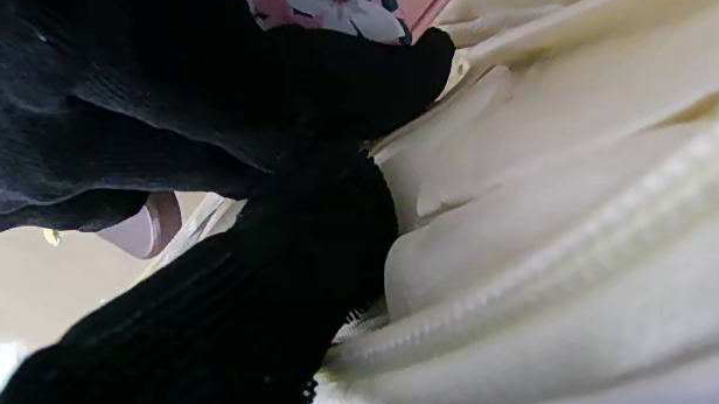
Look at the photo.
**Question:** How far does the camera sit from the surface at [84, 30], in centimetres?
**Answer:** About 8.9 cm.

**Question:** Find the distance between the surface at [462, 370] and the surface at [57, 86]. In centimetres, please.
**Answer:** About 6.7 cm.

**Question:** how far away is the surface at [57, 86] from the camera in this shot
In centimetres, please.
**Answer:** About 9.1 cm.

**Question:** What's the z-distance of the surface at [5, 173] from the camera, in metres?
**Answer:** About 0.103 m.

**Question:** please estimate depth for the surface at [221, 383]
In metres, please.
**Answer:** About 0.065 m.

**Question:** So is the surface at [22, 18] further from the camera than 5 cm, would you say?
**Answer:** Yes.

